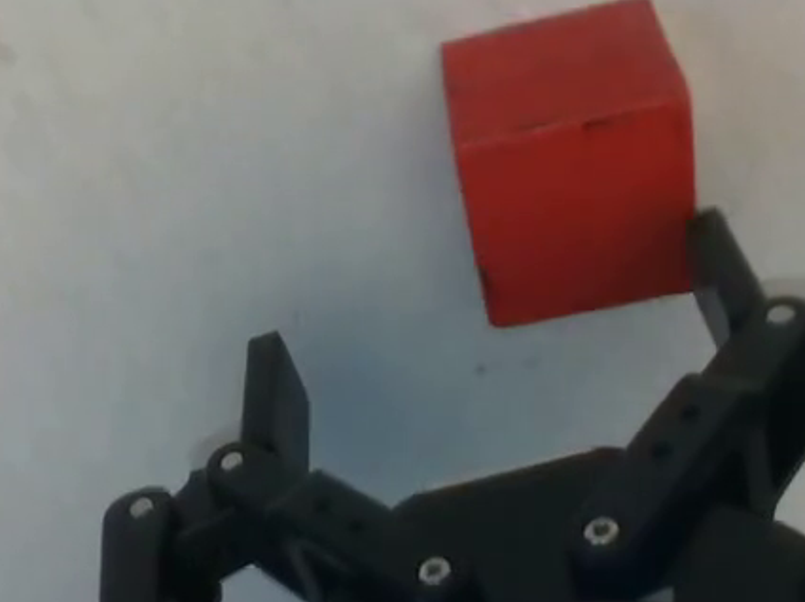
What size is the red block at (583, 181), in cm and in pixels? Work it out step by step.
True span ~ 6.8 cm
Endpoints: (550, 18), (609, 307)
Span in the image = sqrt((609 - 550)**2 + (307 - 18)**2) = 295 px
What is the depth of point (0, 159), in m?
0.299
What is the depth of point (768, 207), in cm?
30.7
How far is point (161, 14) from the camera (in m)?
0.272
